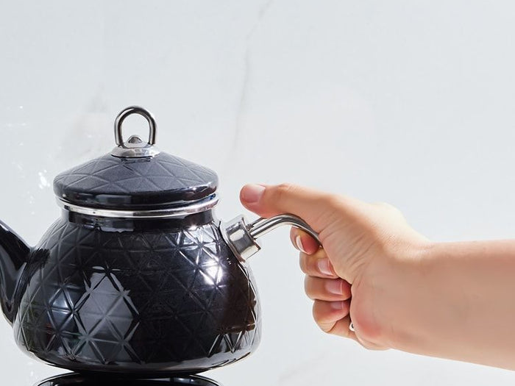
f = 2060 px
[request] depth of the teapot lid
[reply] Its depth is about 1.24 metres.
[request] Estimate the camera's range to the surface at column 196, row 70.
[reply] Somewhere near 1.53 metres.
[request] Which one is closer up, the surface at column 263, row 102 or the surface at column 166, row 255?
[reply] The surface at column 166, row 255 is closer.
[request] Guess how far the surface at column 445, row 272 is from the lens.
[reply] Maybe 1.29 metres.
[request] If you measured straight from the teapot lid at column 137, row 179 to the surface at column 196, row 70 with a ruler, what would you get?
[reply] They're about 0.31 metres apart.
